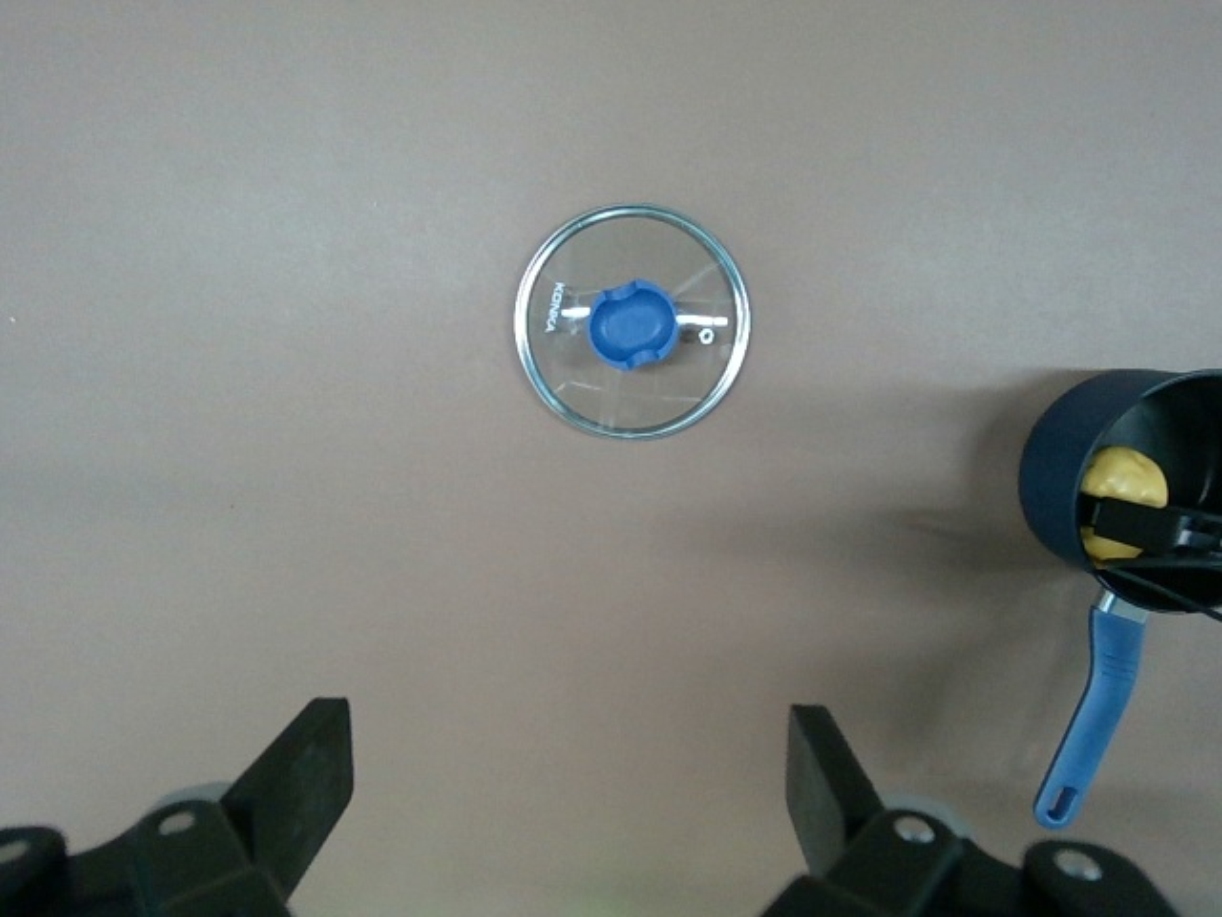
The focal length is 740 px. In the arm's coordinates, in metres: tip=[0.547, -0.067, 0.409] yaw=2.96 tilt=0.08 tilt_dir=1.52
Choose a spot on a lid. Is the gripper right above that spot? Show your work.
Lid: at (634, 321)
Where the gripper would land: (598, 459)
Offset right in the image ≈ 0.028 m
Offset up in the image ≈ 0.104 m
Image right, in the arm's axes = (cos(yaw), sin(yaw)) = (cos(2.96), sin(2.96)) = (-0.984, 0.181)
Image up, in the arm's axes = (-sin(yaw), cos(yaw)) = (-0.181, -0.984)
Move = offset right × image right + offset up × image up = 0.028 × (-0.984, 0.181) + 0.104 × (-0.181, -0.984) = (-0.046, -0.097) m
Goal = tip + move = (0.547, -0.067) + (-0.046, -0.097) = (0.501, -0.164) m
Length of the move = √((-0.046)² + (-0.097)²) = 0.107 m
Lined up (within 0.02 m)? 0.107 ≥ 0.02, so no
